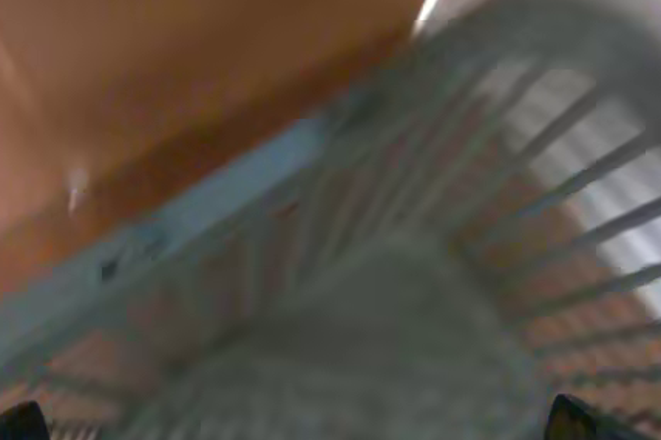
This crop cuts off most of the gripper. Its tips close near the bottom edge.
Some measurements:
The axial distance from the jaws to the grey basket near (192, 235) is 0.102 meters.
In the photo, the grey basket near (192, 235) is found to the left of the gripper.
